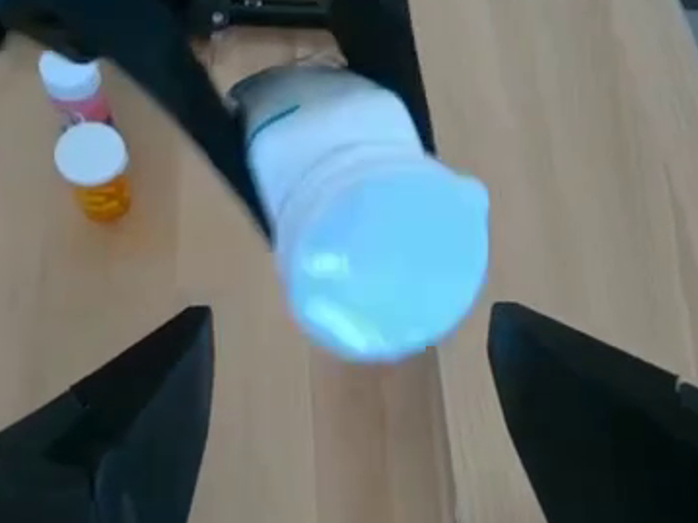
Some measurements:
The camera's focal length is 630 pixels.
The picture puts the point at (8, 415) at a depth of 39 cm.
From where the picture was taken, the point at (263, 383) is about 42 cm away.
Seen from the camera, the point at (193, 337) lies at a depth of 9 cm.
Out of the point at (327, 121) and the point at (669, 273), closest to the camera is the point at (327, 121).
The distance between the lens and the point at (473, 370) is 30 cm.
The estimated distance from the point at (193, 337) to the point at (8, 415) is 37 cm.
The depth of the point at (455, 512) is 27 cm.
